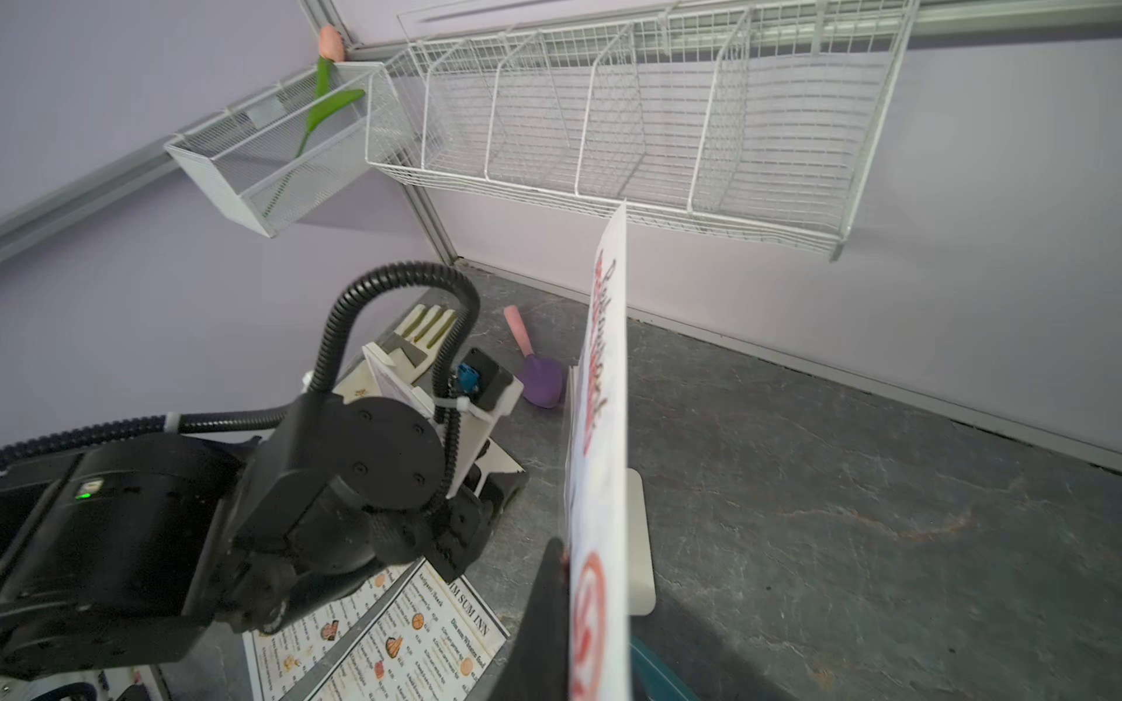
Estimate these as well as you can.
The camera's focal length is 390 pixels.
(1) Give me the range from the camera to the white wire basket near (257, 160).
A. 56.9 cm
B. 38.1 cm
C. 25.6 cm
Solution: A.
